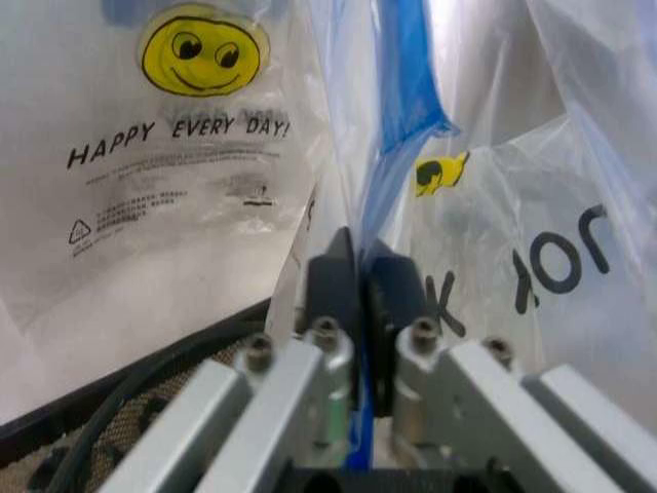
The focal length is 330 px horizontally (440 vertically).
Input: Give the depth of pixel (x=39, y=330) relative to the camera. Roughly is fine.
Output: 0.32 meters
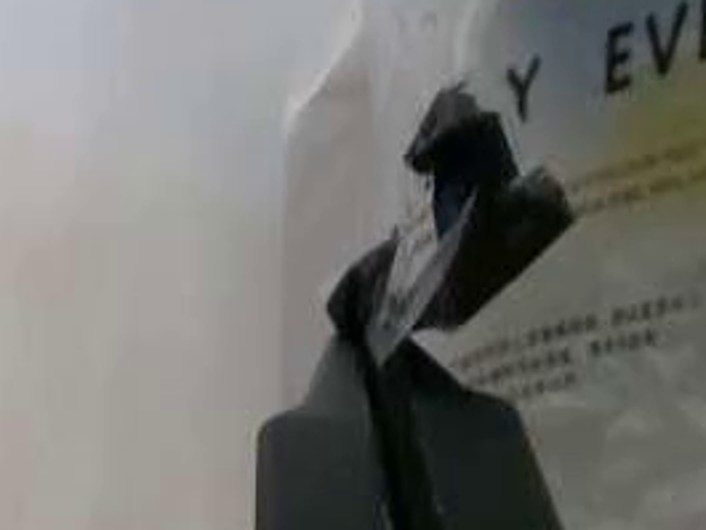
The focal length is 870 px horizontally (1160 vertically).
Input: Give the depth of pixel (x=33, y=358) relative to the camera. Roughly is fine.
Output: 0.84 meters
